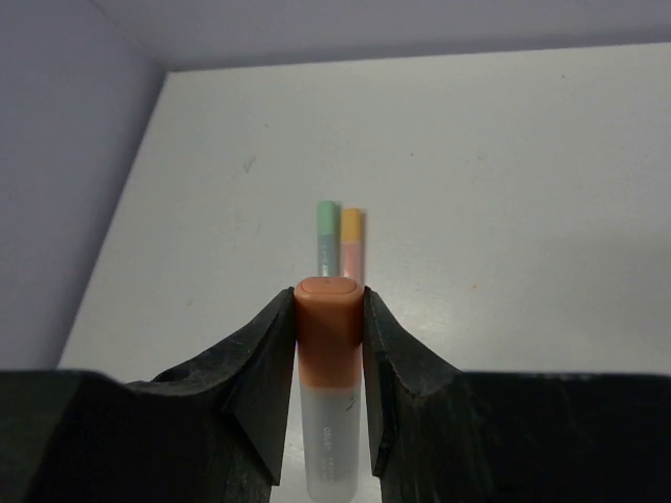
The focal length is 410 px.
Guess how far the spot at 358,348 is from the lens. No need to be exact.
About 15 cm.

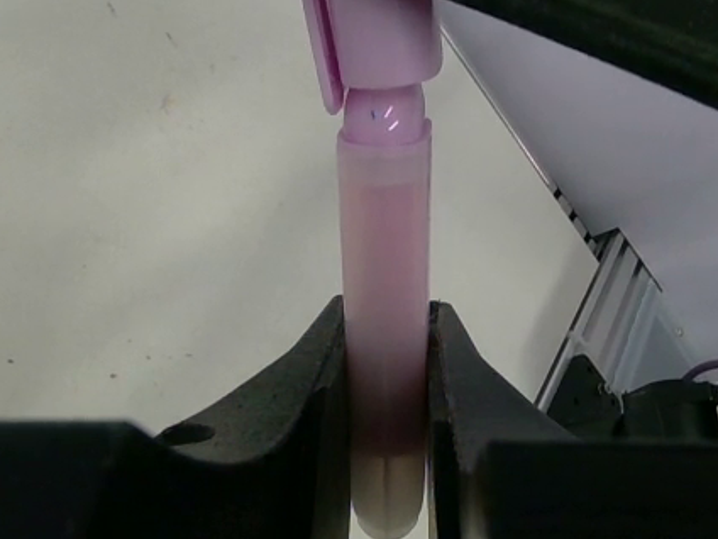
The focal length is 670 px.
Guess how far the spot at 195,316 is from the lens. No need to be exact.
About 37 cm.

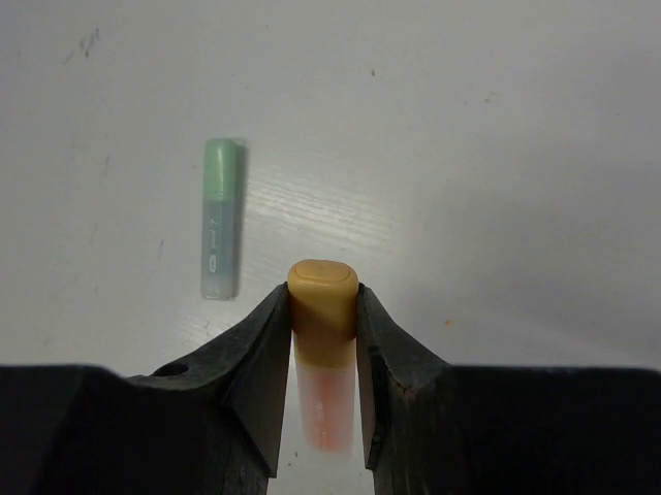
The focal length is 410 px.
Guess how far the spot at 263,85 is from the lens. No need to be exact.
About 30 cm.

